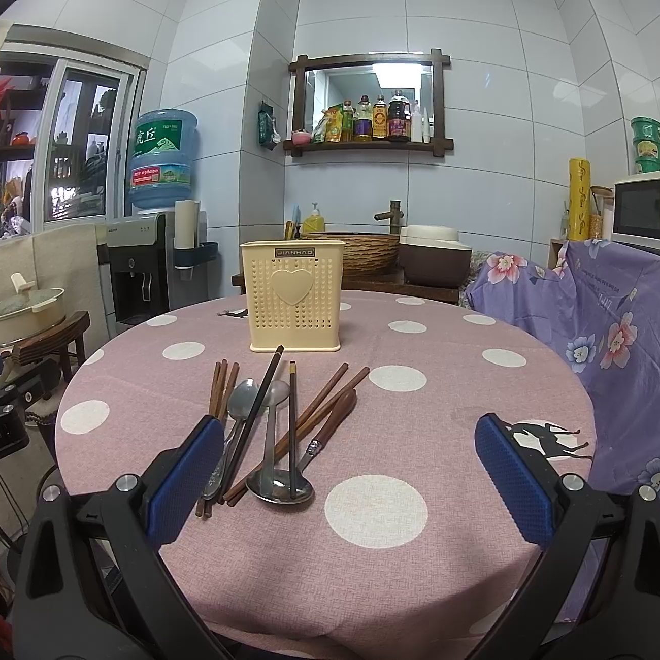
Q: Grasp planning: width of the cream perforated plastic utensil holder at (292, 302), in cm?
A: Approximately 12.9 centimetres
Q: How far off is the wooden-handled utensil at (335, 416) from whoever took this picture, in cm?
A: Approximately 28.4 centimetres
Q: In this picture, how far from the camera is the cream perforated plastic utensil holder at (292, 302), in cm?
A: Approximately 42.1 centimetres
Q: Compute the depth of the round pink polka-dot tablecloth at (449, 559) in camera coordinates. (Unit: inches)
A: Approximately 5.7 inches
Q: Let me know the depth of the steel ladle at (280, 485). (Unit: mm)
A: Approximately 189 millimetres
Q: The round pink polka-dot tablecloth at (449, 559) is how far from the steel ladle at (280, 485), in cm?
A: Approximately 12.1 centimetres
